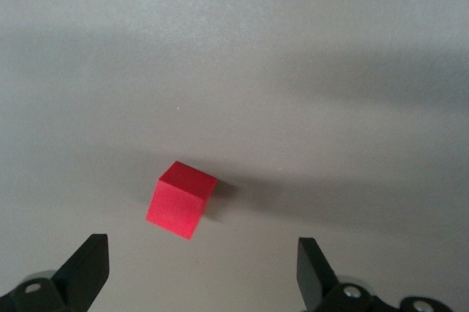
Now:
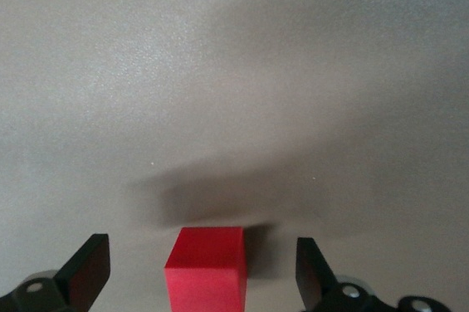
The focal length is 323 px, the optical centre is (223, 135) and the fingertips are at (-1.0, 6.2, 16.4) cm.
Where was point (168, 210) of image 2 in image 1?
[172, 144]
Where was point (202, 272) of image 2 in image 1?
[180, 193]
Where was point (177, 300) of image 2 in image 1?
[155, 203]
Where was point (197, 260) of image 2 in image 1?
[180, 186]
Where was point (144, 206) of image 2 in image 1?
[157, 134]
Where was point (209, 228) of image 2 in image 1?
[195, 169]
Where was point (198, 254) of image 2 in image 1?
[182, 181]
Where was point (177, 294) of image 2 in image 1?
[157, 199]
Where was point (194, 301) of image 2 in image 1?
[166, 209]
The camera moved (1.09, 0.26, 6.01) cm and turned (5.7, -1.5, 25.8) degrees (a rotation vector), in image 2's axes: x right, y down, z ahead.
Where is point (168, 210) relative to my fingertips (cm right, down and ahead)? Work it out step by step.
In image 1: (172, 144)
Lens distortion: small
Without the rotation = (172, 144) rotated by (-5.7, 1.5, -25.8) degrees = (196, 195)
Parallax in x = 196 - 168 = 28 px
Pixels from centre = 196 - 223 = -27 px
Depth = (focal length * move right - pixels from centre * move ahead) / parallax = (323 * 1.09 - (-27) * 6.01) / 28 = (352.07 - (-162.27)) / 28 = 514.34 / 28 = 18.4 cm
Right of the camera = (x - centre x) * depth / focal length = (168 - 223) * 18.4 / 323 = -3.1 cm
Down from the camera = (y - centre y) * depth / focal length = (210 - 135) * 18.4 / 323 = 4.3 cm
From the fingertips = (right, down, depth) - fingertips = (-3.1, 4.3, 18.4) - (-1.0, 6.2, 16.4) = (-2.1, -1.9, 2.0) cm
If I closed now, would that point be between the fingertips? no
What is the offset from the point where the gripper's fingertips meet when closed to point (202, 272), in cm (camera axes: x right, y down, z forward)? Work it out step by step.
In image 1: (180, 193)
Lens distortion: small
Without the rotation = (180, 193) rotated by (-5.7, 1.5, -25.8) degrees = (225, 237)
Parallax in y = 237 - 272 = -35 px
Pixels from centre = 237 - 135 = 102 px
Depth = (focal length * move down - pixels from centre * move ahead) / parallax = (323 * 0.26 - 102 * 6.01) / (-35) = (83.98 - 613.02) / (-35) = -529.04 / (-35) = 15.1 cm
Right of the camera = (x - centre x) * depth / focal length = (202 - 223) * 15.1 / 323 = -1.0 cm
Down from the camera = (y - centre y) * depth / focal length = (272 - 135) * 15.1 / 323 = 6.4 cm
From the fingertips = (right, down, depth) - fingertips = (-1.0, 6.4, 15.1) - (-1.0, 6.2, 16.4) = (0.0, 0.2, -1.3) cm
If I closed now, would that point be between the fingertips? yes
